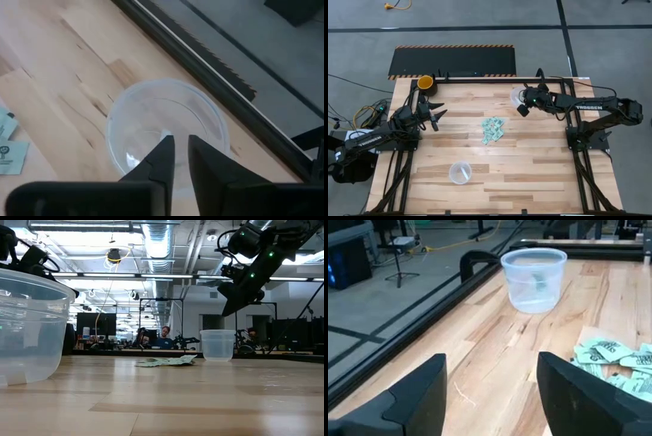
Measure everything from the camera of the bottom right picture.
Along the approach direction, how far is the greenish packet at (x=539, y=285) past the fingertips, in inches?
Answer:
13.7 inches
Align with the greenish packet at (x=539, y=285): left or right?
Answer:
right
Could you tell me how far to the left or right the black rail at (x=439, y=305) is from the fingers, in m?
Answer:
left 0.063 metres
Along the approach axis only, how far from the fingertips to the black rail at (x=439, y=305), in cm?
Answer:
40.2 centimetres
